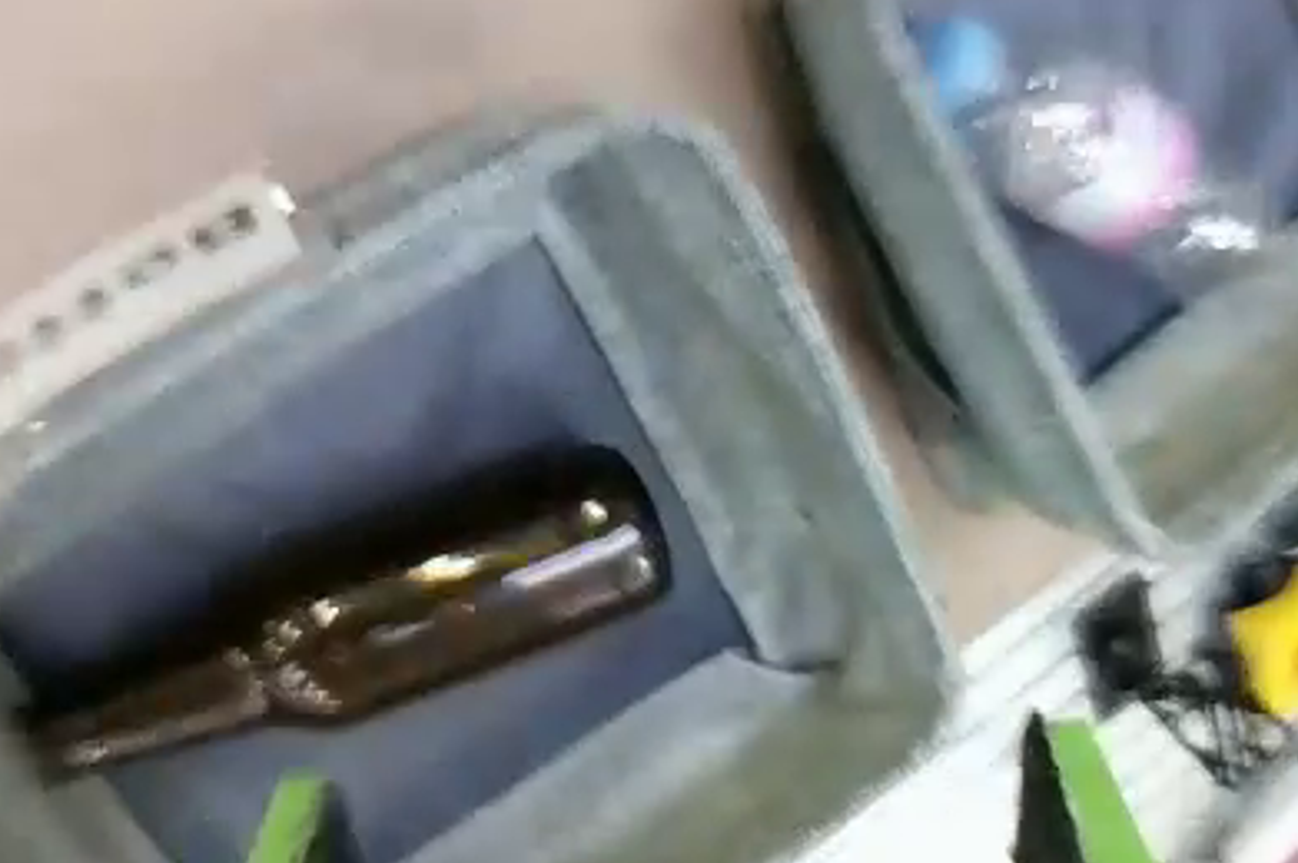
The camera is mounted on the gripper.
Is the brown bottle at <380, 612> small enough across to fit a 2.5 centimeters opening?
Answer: no
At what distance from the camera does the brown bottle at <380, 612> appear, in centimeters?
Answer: 32.8 centimeters
